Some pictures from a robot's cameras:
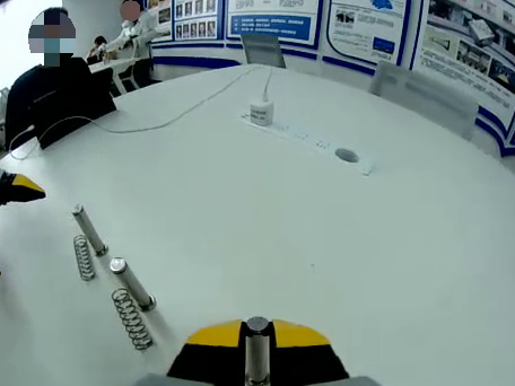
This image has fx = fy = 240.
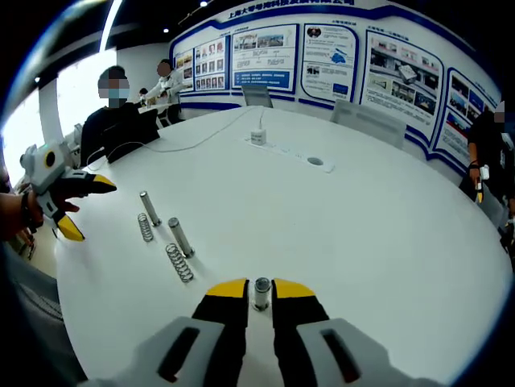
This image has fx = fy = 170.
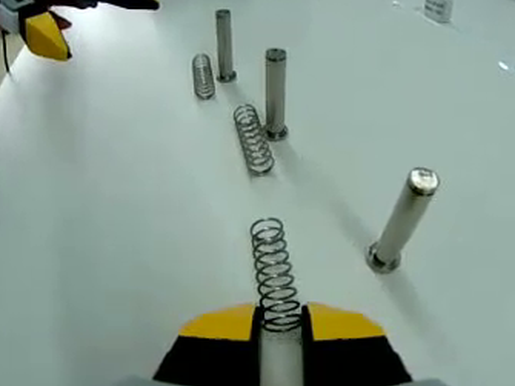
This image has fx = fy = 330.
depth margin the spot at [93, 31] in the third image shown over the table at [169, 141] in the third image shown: 15.1 centimeters
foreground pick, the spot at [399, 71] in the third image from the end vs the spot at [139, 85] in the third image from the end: The spot at [399, 71] in the third image from the end
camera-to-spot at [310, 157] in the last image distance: 19.2 centimeters
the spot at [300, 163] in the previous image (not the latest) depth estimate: 38.1 centimeters
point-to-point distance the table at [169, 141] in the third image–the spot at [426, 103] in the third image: 19.9 centimeters
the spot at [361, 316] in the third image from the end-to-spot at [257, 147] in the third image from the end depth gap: 20.1 centimeters
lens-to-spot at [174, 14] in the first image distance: 266.6 centimeters
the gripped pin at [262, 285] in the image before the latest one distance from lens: 11.0 centimeters
